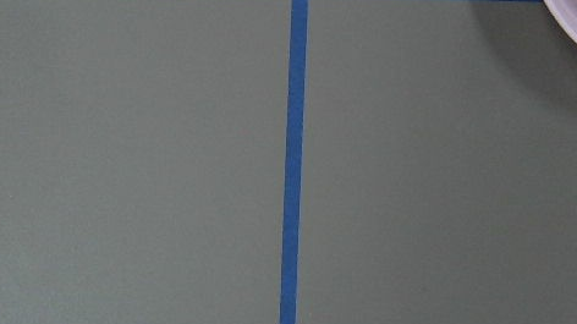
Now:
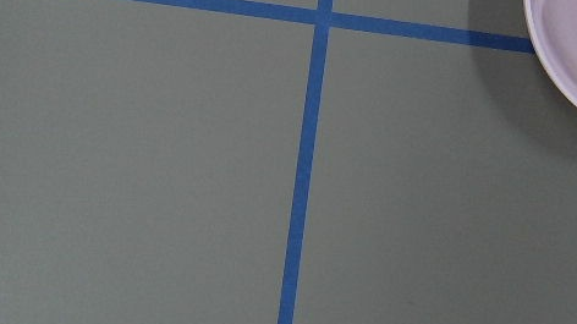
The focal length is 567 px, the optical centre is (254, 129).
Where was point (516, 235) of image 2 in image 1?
[536, 207]
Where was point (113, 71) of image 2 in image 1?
[79, 67]
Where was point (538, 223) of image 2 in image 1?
[561, 192]
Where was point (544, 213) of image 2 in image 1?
[567, 180]
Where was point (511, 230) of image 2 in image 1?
[530, 202]
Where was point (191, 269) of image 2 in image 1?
[182, 270]
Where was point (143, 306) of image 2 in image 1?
[136, 311]
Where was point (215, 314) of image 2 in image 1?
[212, 315]
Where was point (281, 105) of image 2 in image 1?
[263, 87]
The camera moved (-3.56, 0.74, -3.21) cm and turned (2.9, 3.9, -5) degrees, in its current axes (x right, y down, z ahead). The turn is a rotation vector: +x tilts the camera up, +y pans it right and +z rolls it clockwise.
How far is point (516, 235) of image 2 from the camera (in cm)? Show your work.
Match in image 1: (536, 207)
Lens distortion: small
Corrected for the turn = (536, 207) rotated by (-2.9, -3.9, 5) degrees = (483, 256)
Disparity in x = 483 - 516 = -33 px
Pixels from centre = 483 - 254 = 229 px
Depth = (focal length * move right - pixels from centre * move ahead) / disparity = (567 * (-3.56) - 229 * (-3.21)) / (-33) = (-2018.52 - (-735.09)) / (-33) = -1283.43 / (-33) = 38.9 cm
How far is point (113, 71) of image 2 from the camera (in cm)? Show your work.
Match in image 1: (79, 67)
Lens distortion: small
Corrected for the turn = (79, 67) rotated by (-2.9, -3.9, 5) degrees = (42, 78)
Disparity in x = 42 - 113 = -71 px
Pixels from centre = 42 - 254 = -212 px
Depth = (focal length * move right - pixels from centre * move ahead) / disparity = (567 * (-3.56) - (-212) * (-3.21)) / (-71) = (-2018.52 - 680.52) / (-71) = -2699.04 / (-71) = 38.0 cm
